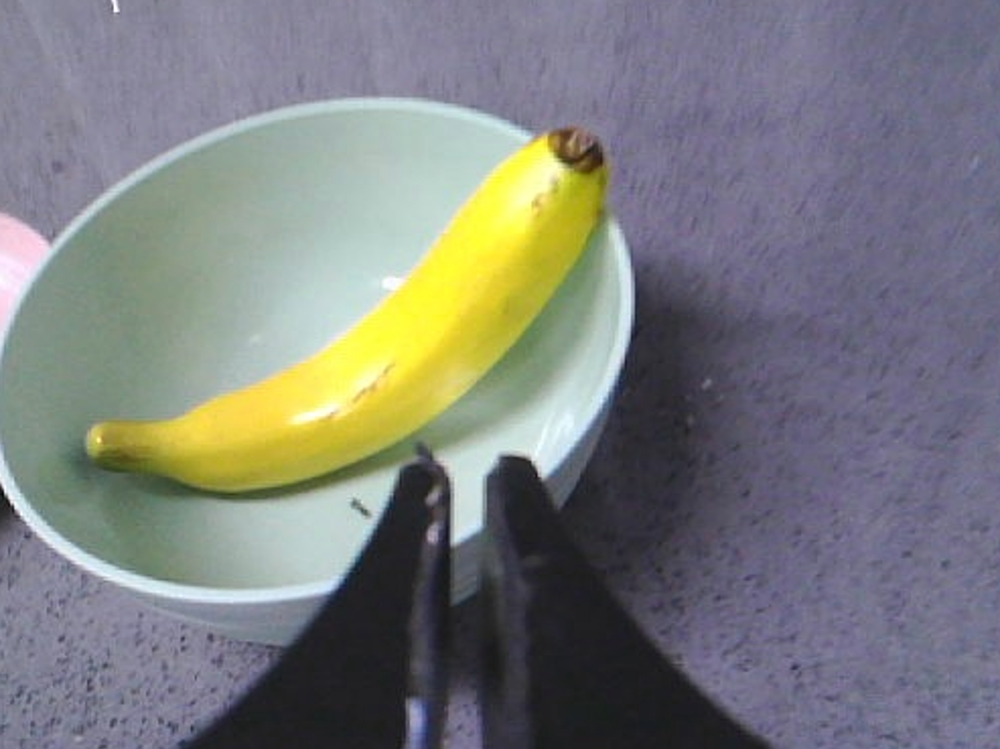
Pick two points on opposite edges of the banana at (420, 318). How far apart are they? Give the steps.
Physical span ≈ 16.7 cm
Edges: (177, 478), (605, 198)
Apparent span = √((605 - 177)² + (478 - 198)²) = 511 px
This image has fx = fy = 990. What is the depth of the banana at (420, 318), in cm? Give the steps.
Depth = focal length × physical span / apparent span = 990 × 16.7 / 511 = 32.4 cm
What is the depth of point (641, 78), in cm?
51.5
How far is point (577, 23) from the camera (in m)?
0.56
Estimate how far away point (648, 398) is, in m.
0.37
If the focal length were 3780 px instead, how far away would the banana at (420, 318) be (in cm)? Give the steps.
Depth = focal length × physical span / apparent span = 3780 × 16.7 / 511 = 123.5 cm
